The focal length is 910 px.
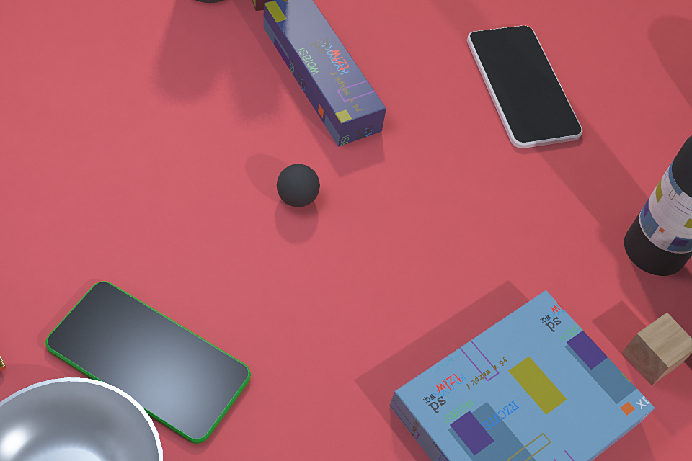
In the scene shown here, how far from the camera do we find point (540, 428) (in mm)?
712

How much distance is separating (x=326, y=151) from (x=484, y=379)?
281 millimetres

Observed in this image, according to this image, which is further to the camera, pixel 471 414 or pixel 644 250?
pixel 644 250

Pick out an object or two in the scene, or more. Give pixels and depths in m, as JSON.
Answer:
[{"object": "phone", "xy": [150, 360], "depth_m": 0.739}, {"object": "ball", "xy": [298, 185], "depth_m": 0.814}]

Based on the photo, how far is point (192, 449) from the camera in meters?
0.71

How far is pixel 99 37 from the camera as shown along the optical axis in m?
0.94

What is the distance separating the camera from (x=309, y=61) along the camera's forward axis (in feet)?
2.94

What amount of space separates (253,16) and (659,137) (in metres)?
0.45

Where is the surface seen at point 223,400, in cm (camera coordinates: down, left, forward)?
(13.6, 9.8, 72.6)

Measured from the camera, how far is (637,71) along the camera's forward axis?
3.224 ft

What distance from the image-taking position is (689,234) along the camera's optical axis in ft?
2.56

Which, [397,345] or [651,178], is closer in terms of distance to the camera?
[397,345]

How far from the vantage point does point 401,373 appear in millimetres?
762

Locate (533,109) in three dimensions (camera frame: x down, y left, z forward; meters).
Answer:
(-0.124, -0.191, 0.928)

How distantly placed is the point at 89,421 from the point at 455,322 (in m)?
0.32

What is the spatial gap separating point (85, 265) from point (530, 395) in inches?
15.47

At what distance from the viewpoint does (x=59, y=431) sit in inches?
27.63

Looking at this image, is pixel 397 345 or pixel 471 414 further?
pixel 397 345
